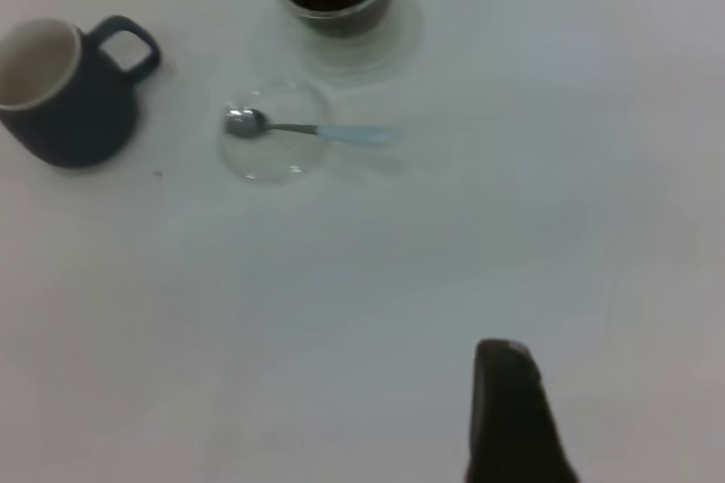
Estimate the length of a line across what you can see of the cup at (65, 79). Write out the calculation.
Real size ~ 9.8 cm
Endpoints: (36, 156), (83, 33)
Size in pixels = sqrt((83 - 36)**2 + (156 - 33)**2) = 132 px
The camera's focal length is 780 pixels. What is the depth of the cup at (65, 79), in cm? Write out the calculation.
Distance from the camera = focal length * real size / size in pixels = 780 * 9.8 / 132 = 57.9 cm
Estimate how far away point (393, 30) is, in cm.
59.6
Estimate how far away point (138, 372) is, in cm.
51.6
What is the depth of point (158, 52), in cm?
60.3
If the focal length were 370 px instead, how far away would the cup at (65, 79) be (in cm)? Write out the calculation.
Distance from the camera = focal length * real size / size in pixels = 370 * 9.8 / 132 = 27.5 cm
